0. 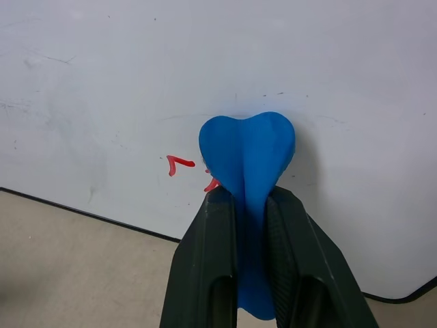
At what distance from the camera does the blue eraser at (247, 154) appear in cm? 9.1 centimetres
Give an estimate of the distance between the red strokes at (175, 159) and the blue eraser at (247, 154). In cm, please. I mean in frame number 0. 5.3 centimetres
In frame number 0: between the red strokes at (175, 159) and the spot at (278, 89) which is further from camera the red strokes at (175, 159)
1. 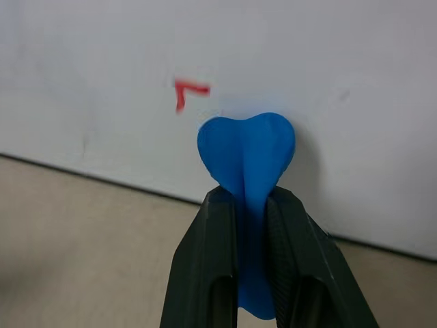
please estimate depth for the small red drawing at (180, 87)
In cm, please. 10.4 centimetres
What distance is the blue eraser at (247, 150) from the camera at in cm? 9.3 centimetres
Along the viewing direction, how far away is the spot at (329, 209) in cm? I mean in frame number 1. 12.7 centimetres
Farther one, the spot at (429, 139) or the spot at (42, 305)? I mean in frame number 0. the spot at (42, 305)
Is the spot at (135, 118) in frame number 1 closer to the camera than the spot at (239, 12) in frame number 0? no
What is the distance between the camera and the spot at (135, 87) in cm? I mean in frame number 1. 10.9 centimetres
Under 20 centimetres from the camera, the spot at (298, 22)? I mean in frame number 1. yes
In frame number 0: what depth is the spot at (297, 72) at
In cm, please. 9.2 centimetres
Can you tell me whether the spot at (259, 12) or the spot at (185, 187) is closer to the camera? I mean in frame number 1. the spot at (259, 12)
